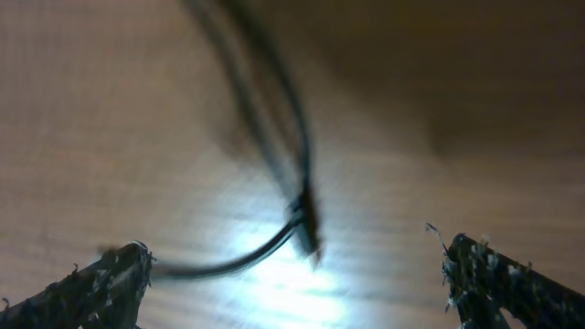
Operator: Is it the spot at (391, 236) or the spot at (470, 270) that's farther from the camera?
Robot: the spot at (391, 236)
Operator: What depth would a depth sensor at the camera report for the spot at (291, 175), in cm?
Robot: 14.2 cm
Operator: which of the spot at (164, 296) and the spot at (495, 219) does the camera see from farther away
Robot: the spot at (164, 296)
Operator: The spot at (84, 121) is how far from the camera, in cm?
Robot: 15.1 cm
